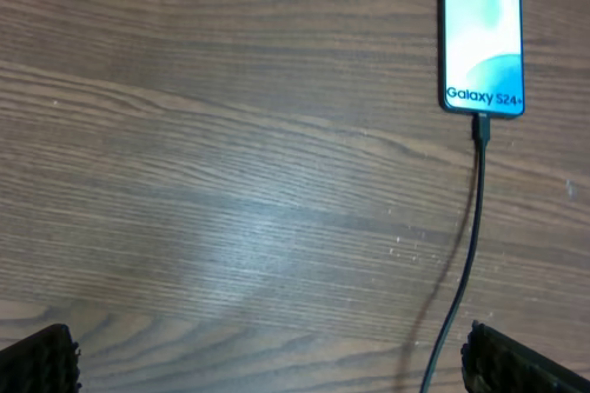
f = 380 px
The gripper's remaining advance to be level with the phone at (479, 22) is 0.294 metres.
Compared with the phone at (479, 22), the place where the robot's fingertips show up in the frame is lower.
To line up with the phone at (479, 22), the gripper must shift right.
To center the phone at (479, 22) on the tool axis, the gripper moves 0.189 metres to the right and 0.075 metres up.
